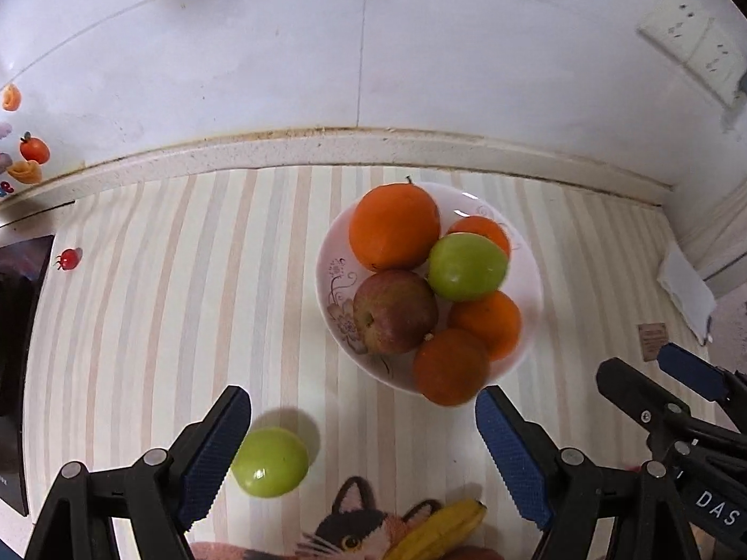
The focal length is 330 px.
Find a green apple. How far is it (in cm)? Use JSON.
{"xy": [467, 267], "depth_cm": 22.2}
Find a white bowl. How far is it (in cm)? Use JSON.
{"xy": [342, 274], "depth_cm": 29.5}
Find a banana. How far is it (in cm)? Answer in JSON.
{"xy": [449, 525], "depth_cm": 20.3}
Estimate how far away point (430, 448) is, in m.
0.256
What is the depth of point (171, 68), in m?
0.218
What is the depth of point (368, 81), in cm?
26.7
